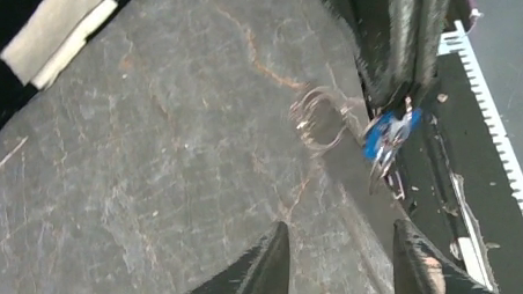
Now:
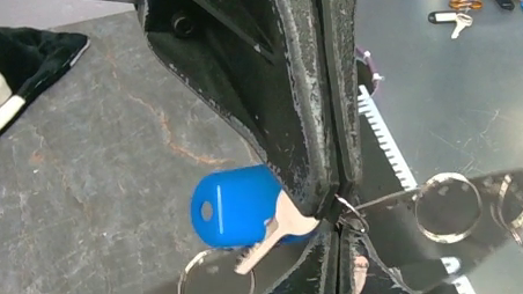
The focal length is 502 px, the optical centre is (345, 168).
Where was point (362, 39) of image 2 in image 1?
out of view
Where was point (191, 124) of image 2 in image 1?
[277, 44]
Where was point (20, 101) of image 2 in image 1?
[112, 4]
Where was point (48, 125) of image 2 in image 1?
[137, 31]
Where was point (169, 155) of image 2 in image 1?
[253, 74]
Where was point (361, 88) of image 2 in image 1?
[457, 22]
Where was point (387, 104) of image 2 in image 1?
[482, 44]
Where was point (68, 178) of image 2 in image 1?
[155, 87]
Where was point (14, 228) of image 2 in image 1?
[103, 130]
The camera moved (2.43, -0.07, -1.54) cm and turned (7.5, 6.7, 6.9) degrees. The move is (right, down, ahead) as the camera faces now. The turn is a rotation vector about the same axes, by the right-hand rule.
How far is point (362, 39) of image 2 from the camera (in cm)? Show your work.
In image 1: out of view, so can't triangulate
Estimated depth: about 69.1 cm
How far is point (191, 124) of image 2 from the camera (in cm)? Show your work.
In image 1: (277, 44)
Lens distortion: small
Without the rotation = (277, 44) rotated by (-7.5, -6.7, -6.9) degrees = (208, 122)
Parallax in x = 208 - 191 = 17 px
Pixels from centre = 208 - 345 = -137 px
Depth = (focal length * move right - pixels from centre * move ahead) / parallax = (502 * 2.43 - (-137) * (-1.54)) / 17 = (1219.86 - 210.98) / 17 = 1008.88 / 17 = 59.3 cm
